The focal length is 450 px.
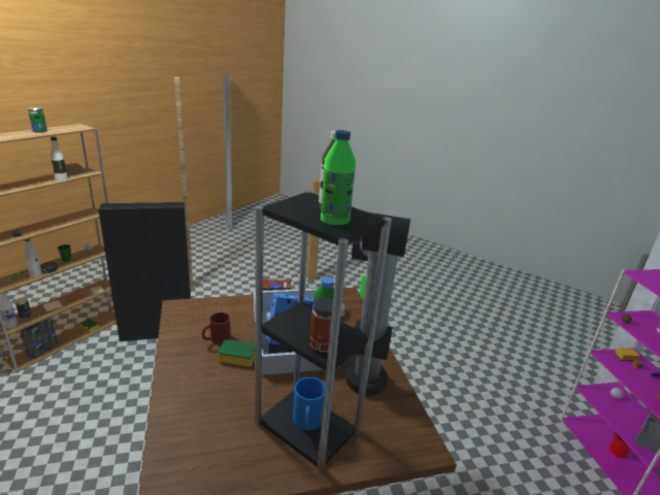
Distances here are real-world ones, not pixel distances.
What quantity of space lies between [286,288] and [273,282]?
63mm

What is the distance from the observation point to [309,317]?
3.875 feet

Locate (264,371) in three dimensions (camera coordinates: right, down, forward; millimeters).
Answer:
(-208, 394, 1443)

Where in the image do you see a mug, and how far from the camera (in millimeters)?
[218, 328], 1534 millimeters

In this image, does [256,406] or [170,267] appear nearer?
[256,406]

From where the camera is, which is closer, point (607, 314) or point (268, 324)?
point (268, 324)

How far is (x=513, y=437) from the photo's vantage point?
7.982 feet

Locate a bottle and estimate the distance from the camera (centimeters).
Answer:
(338,180), 89.4 centimeters

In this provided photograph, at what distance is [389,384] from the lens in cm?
145.4

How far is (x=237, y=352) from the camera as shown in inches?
58.21

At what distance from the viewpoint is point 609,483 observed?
2227 mm

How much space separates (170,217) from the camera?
8.518ft

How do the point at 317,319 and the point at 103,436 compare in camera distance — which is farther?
the point at 103,436

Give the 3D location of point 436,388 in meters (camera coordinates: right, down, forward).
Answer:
(0.640, 0.844, 2.726)

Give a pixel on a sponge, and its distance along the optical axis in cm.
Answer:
(236,353), 147.4 cm

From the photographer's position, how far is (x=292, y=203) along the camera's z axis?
40.35 inches

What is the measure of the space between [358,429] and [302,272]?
18.36 inches

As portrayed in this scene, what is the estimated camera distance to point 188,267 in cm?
276.4

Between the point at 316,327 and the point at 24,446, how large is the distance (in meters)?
1.971

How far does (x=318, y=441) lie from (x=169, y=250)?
180.2 centimetres
